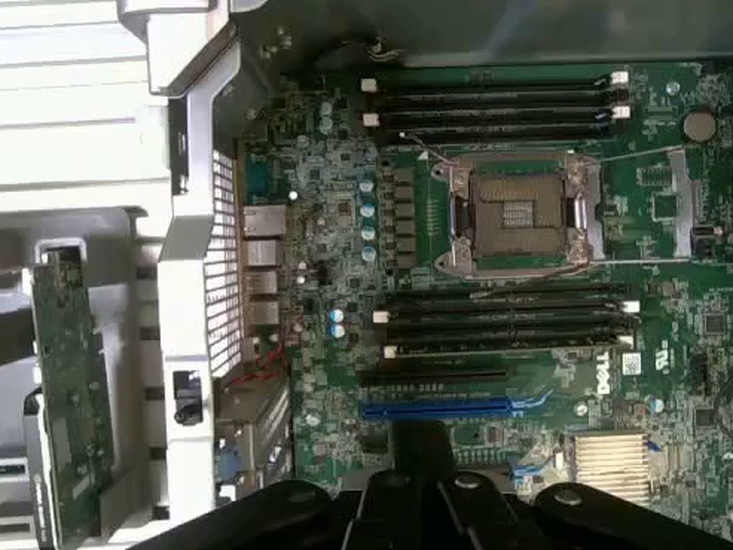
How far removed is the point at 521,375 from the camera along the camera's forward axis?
358mm

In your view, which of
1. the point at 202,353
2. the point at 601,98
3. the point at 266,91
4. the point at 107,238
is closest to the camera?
the point at 202,353

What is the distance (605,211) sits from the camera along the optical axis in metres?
0.352

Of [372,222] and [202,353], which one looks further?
[372,222]

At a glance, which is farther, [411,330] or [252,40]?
[411,330]

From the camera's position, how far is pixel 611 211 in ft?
1.154

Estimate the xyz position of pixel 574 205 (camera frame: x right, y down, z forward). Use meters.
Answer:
(0.124, -0.041, 0.347)

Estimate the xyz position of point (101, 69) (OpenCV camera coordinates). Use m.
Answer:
(-0.170, -0.133, 0.372)

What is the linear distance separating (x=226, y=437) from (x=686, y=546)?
7.68 inches

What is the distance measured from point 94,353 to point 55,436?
0.057m

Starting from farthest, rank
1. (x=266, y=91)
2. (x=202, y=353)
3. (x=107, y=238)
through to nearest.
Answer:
(x=107, y=238)
(x=266, y=91)
(x=202, y=353)

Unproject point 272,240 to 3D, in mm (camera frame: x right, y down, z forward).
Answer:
(-53, -20, 330)

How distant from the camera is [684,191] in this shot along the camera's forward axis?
295 mm

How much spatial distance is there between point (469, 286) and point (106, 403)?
23.2 centimetres

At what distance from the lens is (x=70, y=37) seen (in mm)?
372

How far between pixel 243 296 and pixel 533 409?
18.7 cm

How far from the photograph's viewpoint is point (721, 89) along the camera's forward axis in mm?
347

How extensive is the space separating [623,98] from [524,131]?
5.9 centimetres

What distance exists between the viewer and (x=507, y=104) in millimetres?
347

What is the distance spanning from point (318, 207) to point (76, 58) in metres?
0.187

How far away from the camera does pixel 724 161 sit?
0.349 metres

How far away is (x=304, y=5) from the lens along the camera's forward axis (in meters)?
0.247

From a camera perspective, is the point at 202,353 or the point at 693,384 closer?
the point at 202,353
